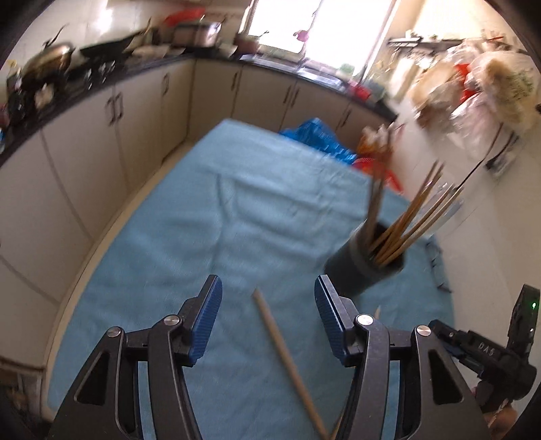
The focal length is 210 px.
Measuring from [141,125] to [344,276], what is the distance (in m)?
1.189

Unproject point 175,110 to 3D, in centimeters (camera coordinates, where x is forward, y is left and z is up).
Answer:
(116.0, 63.8, 78.4)

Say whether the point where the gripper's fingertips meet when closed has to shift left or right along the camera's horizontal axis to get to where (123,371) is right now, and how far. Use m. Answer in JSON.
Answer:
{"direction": "left", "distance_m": 0.052}

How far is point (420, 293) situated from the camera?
0.336 m

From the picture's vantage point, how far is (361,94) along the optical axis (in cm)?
111.1

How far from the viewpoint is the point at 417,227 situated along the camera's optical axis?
232mm

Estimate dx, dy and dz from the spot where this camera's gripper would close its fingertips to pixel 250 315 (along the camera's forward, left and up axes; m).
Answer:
(0.106, 0.023, -0.074)

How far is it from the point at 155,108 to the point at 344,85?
1326mm

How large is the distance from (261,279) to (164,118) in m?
1.280

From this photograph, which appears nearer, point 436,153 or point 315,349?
point 315,349

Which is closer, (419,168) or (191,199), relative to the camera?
(191,199)

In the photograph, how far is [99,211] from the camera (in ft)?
2.595

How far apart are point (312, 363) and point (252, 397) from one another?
0.287 ft

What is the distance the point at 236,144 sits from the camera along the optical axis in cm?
44.8

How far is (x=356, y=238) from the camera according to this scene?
242 millimetres

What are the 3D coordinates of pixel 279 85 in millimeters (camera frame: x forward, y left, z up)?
(1119, -64, 901)

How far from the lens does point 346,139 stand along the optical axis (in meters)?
1.299

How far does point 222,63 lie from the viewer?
3.424 ft

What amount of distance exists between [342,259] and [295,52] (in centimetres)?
188.7

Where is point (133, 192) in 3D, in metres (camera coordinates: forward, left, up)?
(1.076, 0.840, 0.204)

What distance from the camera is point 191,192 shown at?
326 mm

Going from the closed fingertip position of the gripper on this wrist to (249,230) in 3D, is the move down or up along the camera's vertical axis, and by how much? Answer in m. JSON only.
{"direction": "up", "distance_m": 0.027}

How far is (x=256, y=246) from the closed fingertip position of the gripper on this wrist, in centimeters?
17.0

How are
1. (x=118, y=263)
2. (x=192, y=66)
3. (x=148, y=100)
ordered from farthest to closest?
1. (x=192, y=66)
2. (x=148, y=100)
3. (x=118, y=263)

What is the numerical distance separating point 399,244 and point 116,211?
4.156ft

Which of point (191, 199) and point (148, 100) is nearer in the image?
point (191, 199)

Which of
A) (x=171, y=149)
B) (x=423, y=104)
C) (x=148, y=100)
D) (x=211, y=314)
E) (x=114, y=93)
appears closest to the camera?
(x=211, y=314)
